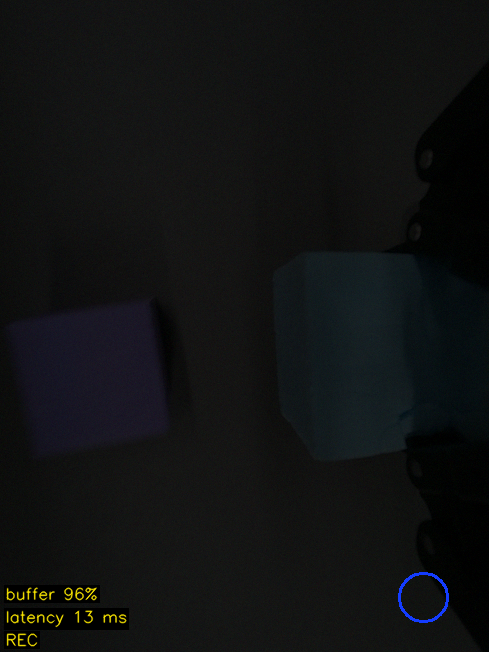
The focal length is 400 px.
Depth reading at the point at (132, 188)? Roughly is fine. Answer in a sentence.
The camera is 0.23 m from the point at (132, 188).
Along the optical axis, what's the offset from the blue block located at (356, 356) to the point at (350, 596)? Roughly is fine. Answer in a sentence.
The gap is 0.17 m.
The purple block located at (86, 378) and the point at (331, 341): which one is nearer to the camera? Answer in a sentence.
The closer one is the point at (331, 341).
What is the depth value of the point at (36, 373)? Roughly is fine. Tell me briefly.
Roughly 0.17 m.
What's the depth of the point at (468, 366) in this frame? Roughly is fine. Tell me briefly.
Approximately 0.12 m.
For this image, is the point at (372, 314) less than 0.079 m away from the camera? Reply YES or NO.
NO.
